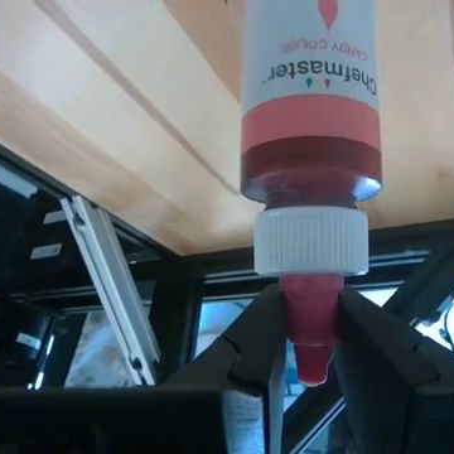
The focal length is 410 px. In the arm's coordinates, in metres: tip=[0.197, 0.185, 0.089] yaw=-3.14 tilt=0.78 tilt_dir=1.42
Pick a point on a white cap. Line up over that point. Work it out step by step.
White cap: at (310, 242)
Where the gripper would land: (336, 39)
Error right in the image ≈ -0.002 m
Error up in the image ≈ 0.024 m (measured in the arm's xy plane; from this camera angle, the point appears below the landing spot)
Image right, in the arm's axes = (cos(yaw), sin(yaw)) = (cos(-3.14), sin(-3.14)) = (-1.000, -0.002)
Image up, in the arm's axes = (-sin(yaw), cos(yaw)) = (0.002, -1.000)
Move = error right × image right + error up × image up = -0.002 × (-1.000, -0.002) + 0.024 × (0.002, -1.000) = (0.002, -0.024) m
Target = tip + move = (0.197, 0.185) + (0.002, -0.024) = (0.199, 0.161) m
Distance to move = √(0.002² + (-0.024)²) = 0.024 m
Already lined up (within 0.02 m)? 0.024 ≥ 0.02, so no
